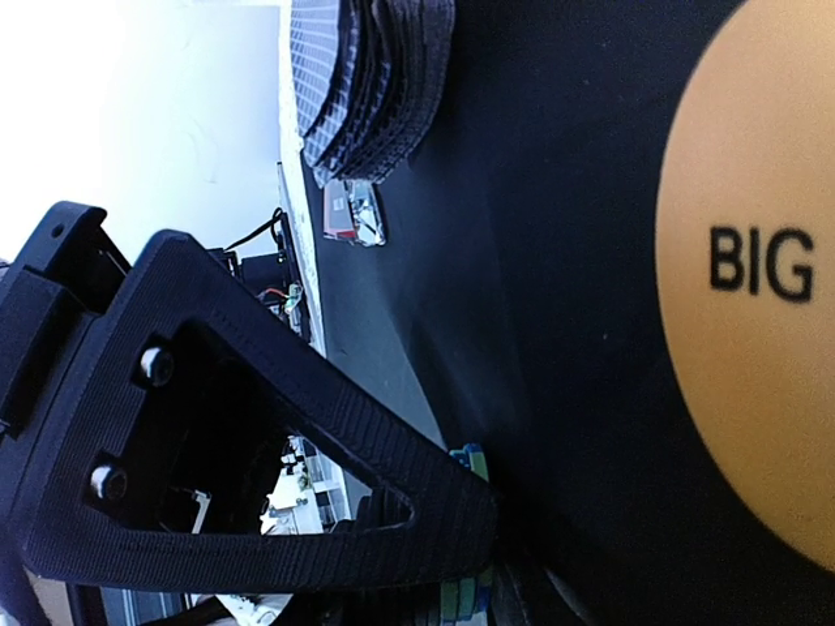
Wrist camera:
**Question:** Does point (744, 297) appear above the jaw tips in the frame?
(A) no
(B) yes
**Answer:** B

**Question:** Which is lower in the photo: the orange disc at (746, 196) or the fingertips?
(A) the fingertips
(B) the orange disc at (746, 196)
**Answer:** A

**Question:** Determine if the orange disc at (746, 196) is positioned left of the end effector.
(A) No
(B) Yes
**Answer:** A

